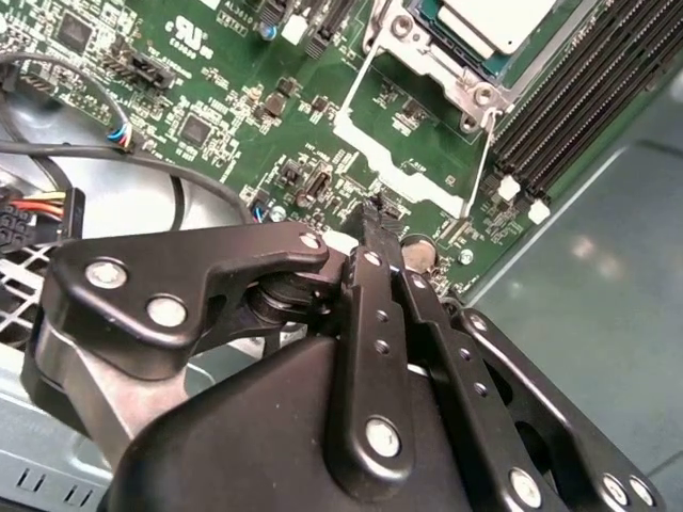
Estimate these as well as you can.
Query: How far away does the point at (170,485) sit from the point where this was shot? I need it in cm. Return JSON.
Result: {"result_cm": 5.0}
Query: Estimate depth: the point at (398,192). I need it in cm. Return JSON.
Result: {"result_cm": 20.7}
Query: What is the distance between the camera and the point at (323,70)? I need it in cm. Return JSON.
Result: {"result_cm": 18.1}
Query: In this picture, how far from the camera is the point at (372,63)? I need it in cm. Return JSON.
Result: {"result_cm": 18.0}
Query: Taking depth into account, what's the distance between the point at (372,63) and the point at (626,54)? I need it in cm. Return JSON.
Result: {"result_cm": 11.1}
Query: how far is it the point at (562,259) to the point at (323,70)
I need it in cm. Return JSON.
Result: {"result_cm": 13.7}
